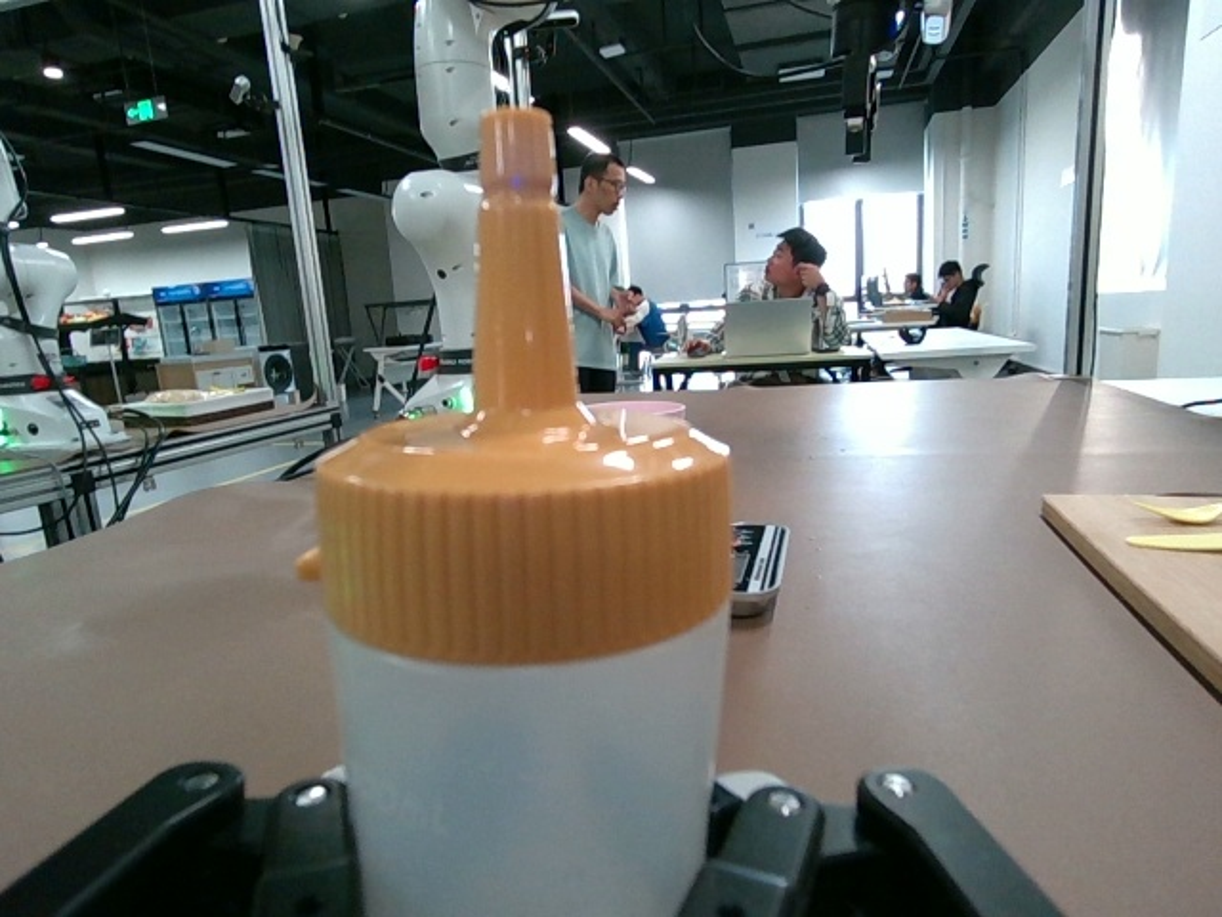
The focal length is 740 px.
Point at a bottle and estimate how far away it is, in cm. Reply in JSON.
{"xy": [520, 572], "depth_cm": 7.4}
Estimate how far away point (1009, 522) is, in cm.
60.2
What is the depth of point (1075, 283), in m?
1.467
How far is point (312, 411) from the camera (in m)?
1.934
